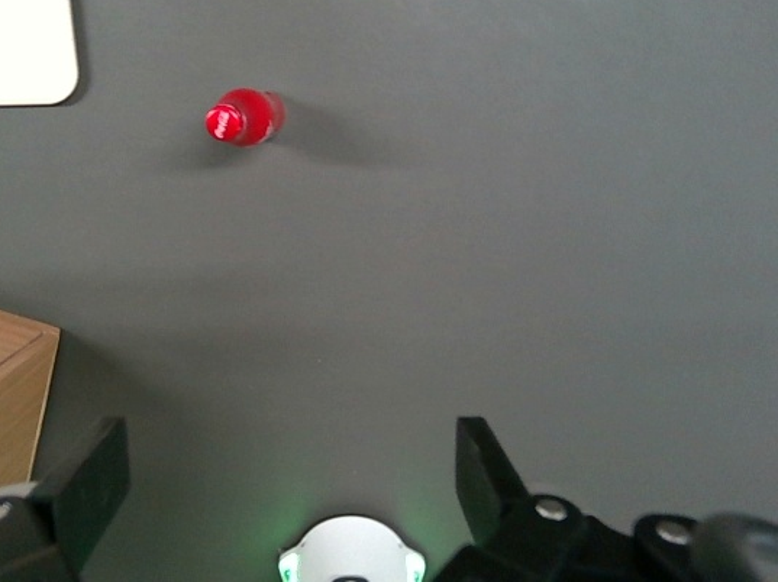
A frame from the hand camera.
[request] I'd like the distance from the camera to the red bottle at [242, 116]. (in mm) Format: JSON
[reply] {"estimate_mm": 428}
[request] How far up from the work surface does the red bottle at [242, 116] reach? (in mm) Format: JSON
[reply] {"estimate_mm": 182}
